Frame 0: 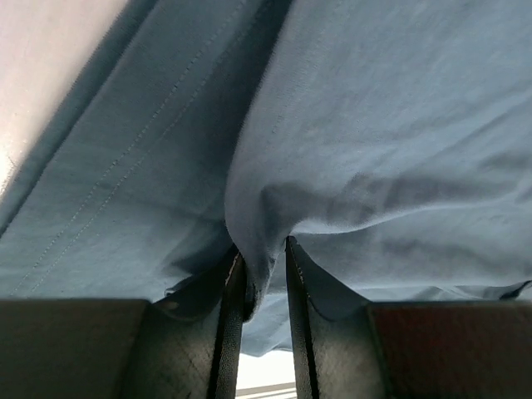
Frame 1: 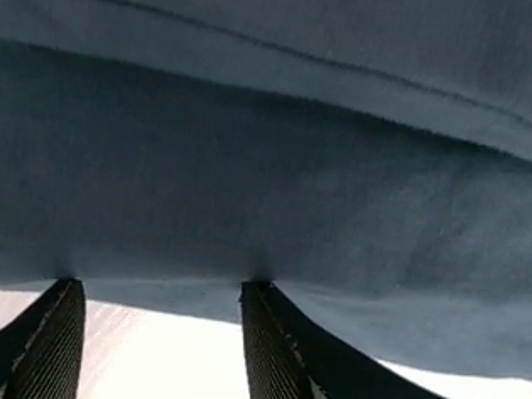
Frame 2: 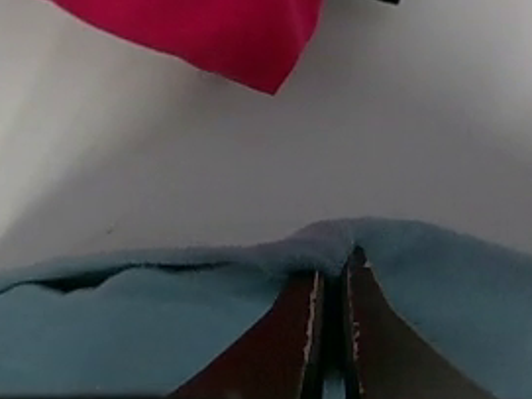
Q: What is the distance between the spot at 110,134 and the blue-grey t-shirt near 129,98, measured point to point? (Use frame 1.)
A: 0.8 cm
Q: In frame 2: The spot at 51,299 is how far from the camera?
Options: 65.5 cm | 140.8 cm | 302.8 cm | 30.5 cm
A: 30.5 cm
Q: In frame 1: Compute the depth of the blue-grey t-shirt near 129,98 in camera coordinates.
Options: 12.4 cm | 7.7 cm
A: 12.4 cm
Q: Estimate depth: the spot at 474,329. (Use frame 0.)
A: 3.2 cm
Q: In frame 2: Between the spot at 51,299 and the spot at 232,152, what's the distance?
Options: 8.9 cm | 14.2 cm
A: 8.9 cm
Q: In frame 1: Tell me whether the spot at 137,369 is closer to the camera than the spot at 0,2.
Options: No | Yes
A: No
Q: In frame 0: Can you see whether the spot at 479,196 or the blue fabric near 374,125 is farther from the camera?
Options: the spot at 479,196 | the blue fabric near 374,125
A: the spot at 479,196
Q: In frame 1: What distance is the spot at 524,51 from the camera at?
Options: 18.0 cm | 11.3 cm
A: 11.3 cm
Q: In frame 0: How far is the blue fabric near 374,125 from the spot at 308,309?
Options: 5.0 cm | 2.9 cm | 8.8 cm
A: 8.8 cm
